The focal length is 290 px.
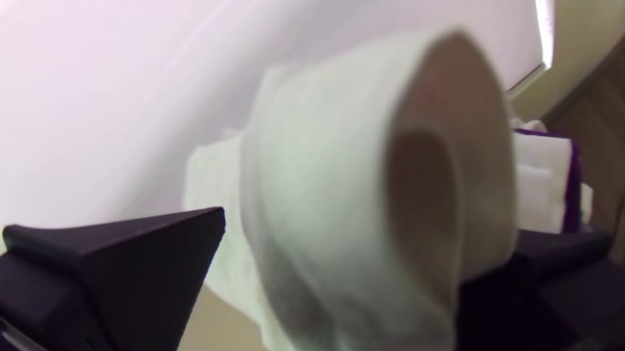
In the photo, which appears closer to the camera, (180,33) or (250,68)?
(180,33)

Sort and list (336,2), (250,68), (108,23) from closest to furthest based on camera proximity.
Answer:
(108,23) < (336,2) < (250,68)

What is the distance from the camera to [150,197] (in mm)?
490

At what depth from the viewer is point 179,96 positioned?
1.075 feet

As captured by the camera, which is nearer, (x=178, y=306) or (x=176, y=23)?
(x=178, y=306)

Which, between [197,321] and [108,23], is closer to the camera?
[108,23]

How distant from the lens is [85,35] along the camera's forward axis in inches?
8.36

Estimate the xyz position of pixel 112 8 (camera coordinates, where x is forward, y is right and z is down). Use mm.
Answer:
(203, -199, -158)

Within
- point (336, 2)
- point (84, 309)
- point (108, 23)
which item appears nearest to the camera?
point (84, 309)

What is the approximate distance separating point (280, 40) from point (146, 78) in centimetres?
16.5

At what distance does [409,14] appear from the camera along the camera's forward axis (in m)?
0.32

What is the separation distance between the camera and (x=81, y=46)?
0.22m

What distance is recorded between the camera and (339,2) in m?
0.29

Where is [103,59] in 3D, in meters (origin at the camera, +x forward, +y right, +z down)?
(0.244, -0.231, -0.120)

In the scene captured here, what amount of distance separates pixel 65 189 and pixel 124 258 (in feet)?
1.71

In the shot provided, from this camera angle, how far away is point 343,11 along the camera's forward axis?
30.1 centimetres

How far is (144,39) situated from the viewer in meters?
0.25

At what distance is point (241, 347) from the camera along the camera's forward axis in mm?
413

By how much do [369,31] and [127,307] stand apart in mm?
371

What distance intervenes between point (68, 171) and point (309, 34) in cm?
43.4

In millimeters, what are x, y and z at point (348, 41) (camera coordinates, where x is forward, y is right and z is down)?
(340, 46, -168)

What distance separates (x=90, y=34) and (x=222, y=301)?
1.464ft

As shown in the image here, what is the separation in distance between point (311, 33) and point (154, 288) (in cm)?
32.0
